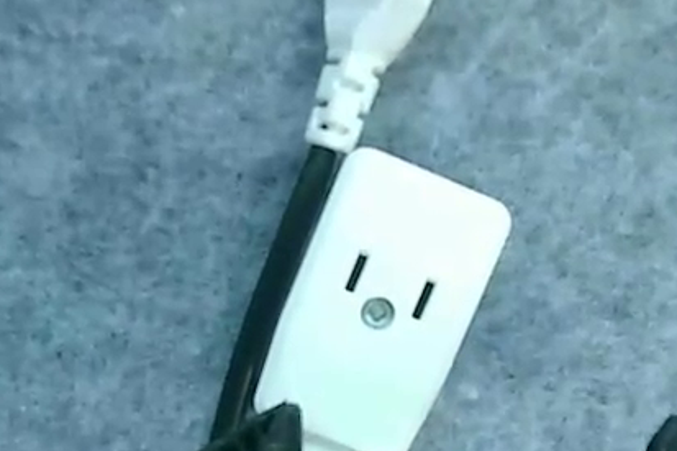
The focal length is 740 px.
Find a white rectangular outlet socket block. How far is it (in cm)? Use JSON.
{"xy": [407, 243], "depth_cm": 12.0}
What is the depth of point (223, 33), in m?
0.14
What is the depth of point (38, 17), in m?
0.13
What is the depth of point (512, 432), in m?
0.14
